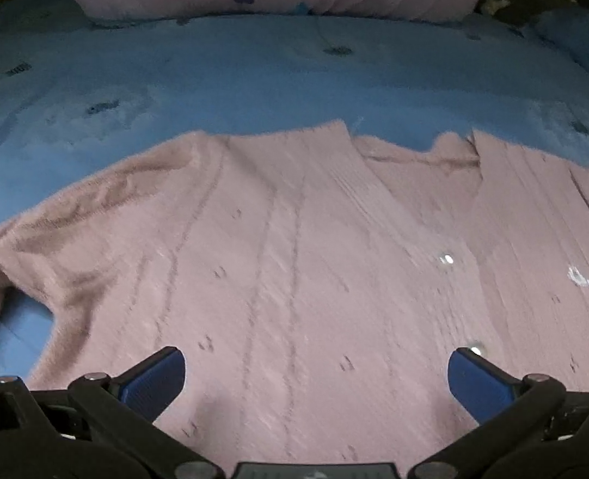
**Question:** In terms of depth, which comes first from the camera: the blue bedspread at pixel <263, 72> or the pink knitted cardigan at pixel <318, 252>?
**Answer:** pink knitted cardigan

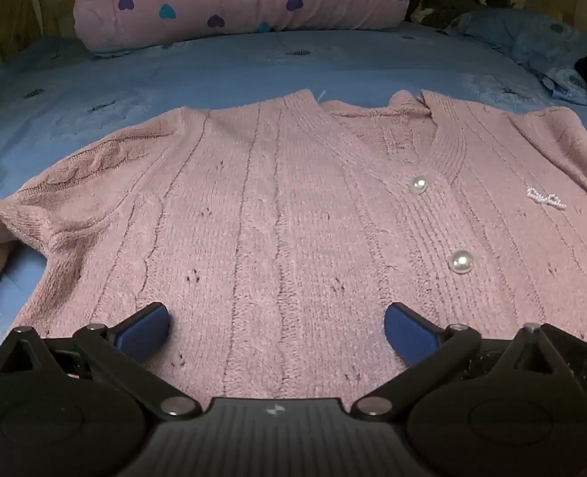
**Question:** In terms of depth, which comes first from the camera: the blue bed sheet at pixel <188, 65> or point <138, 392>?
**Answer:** point <138, 392>

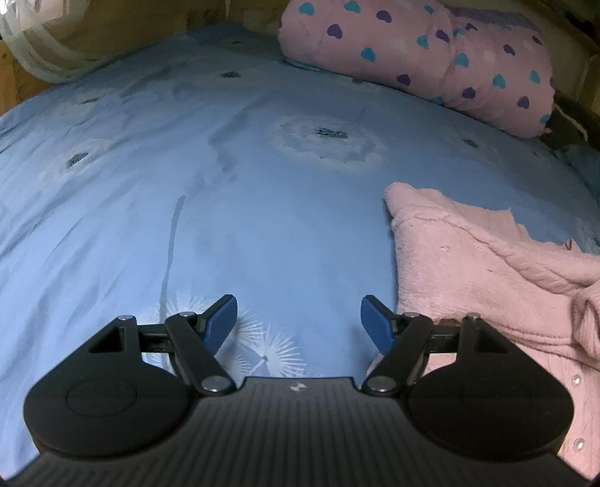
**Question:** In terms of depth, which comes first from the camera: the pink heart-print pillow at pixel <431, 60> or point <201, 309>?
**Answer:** point <201, 309>

